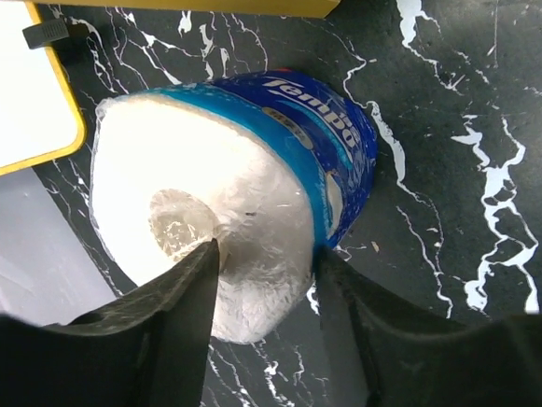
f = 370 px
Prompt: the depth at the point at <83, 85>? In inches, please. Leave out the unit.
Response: 11.9

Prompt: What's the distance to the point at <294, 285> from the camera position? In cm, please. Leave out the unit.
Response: 13.7

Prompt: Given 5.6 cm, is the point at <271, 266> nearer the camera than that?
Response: Nope

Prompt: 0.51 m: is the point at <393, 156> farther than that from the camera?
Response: Nope

